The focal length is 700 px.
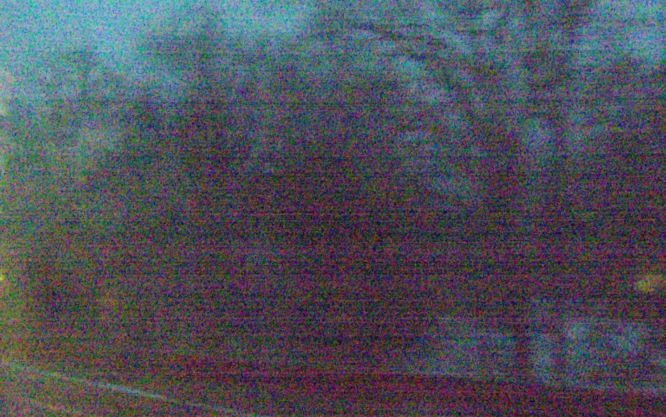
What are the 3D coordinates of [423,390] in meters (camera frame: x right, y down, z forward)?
(3.32, 6.51, 25.43)

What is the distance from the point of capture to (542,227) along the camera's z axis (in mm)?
36315

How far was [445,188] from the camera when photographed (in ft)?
145

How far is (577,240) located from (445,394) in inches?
309

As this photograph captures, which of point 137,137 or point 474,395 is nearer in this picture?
point 474,395

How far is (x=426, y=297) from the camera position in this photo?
27100mm

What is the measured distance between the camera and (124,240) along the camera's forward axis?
2132 inches

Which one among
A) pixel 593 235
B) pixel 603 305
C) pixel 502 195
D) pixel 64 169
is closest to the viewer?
pixel 603 305

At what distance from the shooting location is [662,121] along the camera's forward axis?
3069cm

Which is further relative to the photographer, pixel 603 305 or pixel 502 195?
pixel 502 195

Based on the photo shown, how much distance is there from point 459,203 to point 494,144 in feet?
11.0

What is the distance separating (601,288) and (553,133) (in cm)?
926

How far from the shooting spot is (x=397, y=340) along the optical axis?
1165 inches

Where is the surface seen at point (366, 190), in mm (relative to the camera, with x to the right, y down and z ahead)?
(1782, -895, 38227)

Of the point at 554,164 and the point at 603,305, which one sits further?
the point at 554,164

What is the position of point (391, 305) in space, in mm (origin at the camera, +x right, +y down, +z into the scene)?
(2795, 4520, 33444)

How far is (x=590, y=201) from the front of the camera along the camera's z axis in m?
29.4

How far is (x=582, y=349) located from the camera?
23.9 meters

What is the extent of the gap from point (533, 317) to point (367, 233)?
14.9m

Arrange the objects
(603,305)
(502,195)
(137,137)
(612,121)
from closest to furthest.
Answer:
(603,305) → (612,121) → (502,195) → (137,137)

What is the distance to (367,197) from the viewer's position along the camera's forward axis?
43288 millimetres

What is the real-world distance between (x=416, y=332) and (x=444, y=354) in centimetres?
157

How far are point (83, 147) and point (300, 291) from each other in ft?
92.9
